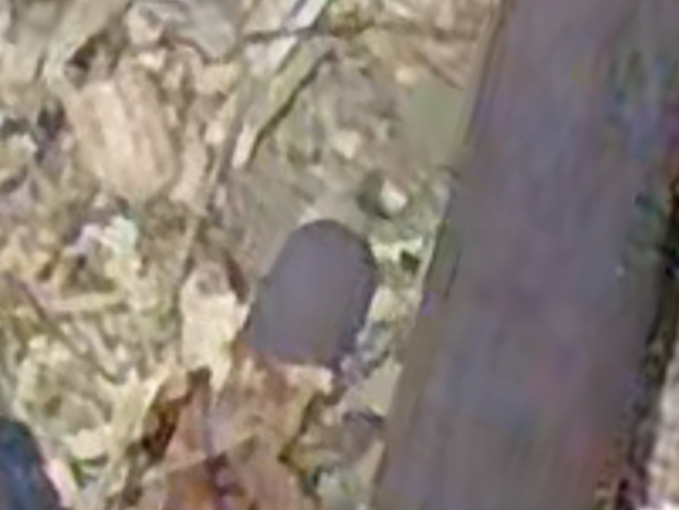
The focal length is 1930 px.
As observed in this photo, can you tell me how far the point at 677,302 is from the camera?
68.2cm

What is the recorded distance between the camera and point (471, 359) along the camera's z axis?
679 mm

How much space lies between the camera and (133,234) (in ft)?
2.349

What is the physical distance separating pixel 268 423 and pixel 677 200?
17.3 centimetres

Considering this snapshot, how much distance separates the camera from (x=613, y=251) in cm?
69.9

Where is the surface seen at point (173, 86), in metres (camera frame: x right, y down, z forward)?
(-0.064, -0.065, 0.744)

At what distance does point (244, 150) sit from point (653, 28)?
0.545ft

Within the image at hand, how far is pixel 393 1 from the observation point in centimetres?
76.9

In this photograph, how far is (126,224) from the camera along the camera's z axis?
0.718 meters

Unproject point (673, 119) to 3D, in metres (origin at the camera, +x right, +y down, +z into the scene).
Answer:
(0.126, -0.051, 0.725)

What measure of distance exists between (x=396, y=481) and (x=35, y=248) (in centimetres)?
17.1

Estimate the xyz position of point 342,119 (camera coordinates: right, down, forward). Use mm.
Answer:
(1, -52, 744)

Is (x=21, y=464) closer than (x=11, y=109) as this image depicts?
Yes

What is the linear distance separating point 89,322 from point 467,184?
0.151 metres

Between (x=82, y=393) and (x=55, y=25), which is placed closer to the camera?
(x=82, y=393)

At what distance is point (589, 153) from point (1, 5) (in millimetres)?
245

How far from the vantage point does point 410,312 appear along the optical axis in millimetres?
685

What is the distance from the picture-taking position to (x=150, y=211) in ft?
2.362

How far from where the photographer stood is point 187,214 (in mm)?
714

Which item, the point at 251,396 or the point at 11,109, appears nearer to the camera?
the point at 251,396

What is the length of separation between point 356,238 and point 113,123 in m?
0.105
